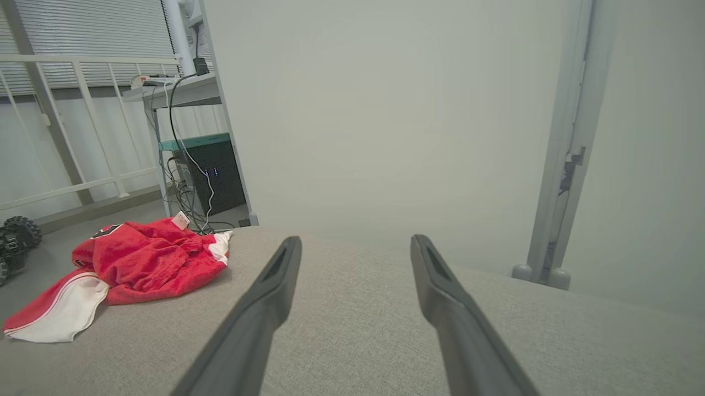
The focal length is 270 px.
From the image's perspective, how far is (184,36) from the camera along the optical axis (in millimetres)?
1079

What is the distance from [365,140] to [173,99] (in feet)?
3.331

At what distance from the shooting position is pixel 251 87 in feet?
2.840

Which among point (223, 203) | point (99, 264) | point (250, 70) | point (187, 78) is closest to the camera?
point (99, 264)

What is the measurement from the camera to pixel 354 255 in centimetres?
46.4

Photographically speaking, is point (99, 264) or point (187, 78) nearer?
point (99, 264)

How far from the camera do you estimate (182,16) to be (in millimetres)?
1021

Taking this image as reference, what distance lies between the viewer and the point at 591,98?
0.454 meters

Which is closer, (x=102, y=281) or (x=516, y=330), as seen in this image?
(x=516, y=330)

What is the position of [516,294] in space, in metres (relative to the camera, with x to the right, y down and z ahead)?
(0.206, 0.095, 0.338)

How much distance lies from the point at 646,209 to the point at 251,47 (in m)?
1.022

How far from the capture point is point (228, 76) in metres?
0.903

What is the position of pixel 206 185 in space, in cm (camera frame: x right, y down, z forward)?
(-86.4, -20.0, 161.2)

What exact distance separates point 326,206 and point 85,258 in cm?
57.7

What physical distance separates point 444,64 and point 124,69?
2.238 meters

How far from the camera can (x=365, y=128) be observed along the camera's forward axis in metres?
0.699

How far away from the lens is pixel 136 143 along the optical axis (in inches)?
84.99

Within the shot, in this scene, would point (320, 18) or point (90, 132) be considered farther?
point (90, 132)

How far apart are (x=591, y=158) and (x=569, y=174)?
43mm

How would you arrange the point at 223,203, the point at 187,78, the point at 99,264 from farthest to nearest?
the point at 223,203, the point at 187,78, the point at 99,264

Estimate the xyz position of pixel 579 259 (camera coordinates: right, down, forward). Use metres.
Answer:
(0.468, 0.083, 0.548)

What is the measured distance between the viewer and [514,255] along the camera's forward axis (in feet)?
1.992

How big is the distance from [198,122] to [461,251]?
259.4cm
